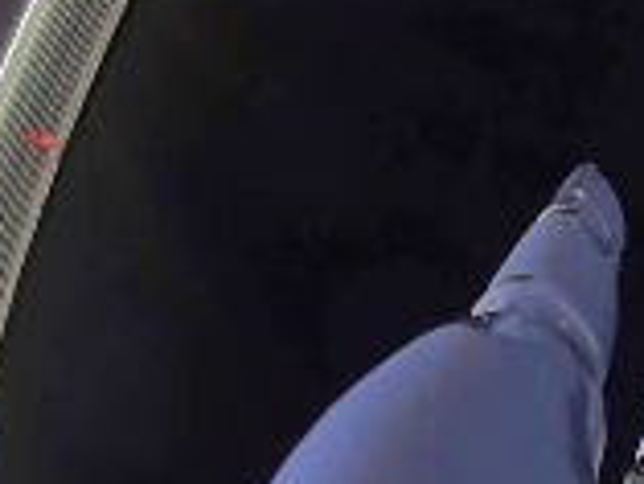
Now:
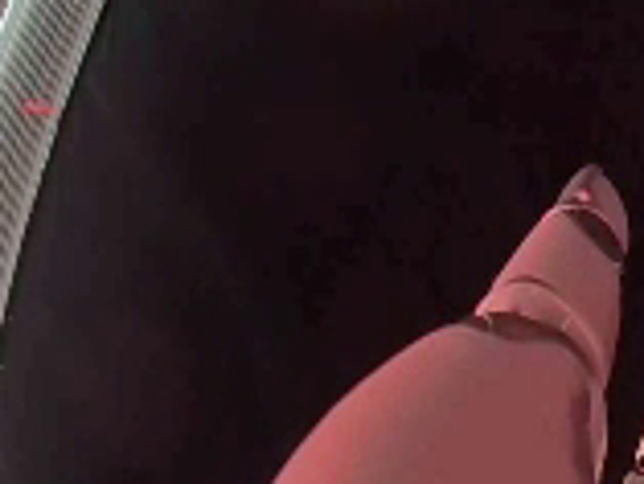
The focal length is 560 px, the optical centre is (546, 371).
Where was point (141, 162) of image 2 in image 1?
[139, 194]
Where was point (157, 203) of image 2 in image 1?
[153, 237]
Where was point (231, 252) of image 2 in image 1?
[225, 293]
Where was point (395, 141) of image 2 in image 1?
[390, 195]
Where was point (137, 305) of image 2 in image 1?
[130, 338]
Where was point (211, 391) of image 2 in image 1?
[200, 430]
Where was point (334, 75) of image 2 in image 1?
[331, 124]
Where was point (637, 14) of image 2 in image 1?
[632, 79]
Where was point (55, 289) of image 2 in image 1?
[49, 313]
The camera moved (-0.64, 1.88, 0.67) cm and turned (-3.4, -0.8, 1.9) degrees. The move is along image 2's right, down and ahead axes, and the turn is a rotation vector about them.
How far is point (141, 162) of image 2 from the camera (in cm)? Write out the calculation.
In image 1: (139, 194)
Lens distortion: too large to triangulate
Estimated depth ≈ 75.1 cm
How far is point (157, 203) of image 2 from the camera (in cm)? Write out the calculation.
In image 1: (153, 237)
Lens distortion: too large to triangulate
Estimated depth ≈ 73.4 cm
